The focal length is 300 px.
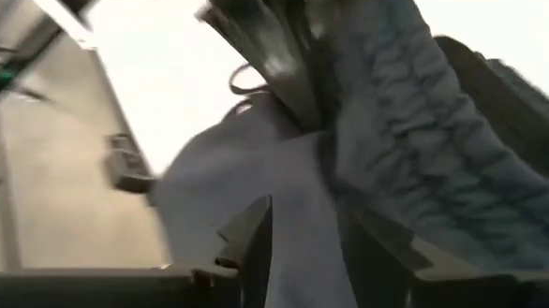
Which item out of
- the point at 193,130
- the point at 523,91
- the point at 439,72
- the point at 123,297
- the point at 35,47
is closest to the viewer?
the point at 123,297

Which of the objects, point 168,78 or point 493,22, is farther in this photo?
point 168,78

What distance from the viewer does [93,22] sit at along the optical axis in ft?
1.891

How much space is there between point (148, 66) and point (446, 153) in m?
0.453

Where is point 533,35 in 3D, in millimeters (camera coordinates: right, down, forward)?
(234, -108, 271)

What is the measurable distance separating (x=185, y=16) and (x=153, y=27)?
0.218 feet

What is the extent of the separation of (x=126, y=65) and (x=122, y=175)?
24.3 centimetres

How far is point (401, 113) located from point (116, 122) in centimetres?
43.7

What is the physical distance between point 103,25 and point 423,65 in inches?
23.23

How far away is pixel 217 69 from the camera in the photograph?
0.417 m

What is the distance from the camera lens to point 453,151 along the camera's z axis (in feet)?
0.531

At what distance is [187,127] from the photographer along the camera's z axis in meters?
0.405

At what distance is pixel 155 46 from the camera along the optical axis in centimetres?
48.8

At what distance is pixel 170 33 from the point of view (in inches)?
19.00

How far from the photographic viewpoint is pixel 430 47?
0.554ft

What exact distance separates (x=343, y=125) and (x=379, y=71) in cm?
3.8

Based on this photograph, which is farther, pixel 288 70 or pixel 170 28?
pixel 170 28

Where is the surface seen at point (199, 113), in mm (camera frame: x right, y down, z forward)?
(-100, -54, 405)

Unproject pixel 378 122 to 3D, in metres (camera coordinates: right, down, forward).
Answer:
(0.062, -0.019, 0.180)

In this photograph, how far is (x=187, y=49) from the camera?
0.455 metres

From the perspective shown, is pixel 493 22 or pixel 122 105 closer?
pixel 493 22

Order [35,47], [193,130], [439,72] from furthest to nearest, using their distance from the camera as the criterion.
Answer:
[35,47]
[193,130]
[439,72]

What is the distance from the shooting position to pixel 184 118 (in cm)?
41.3
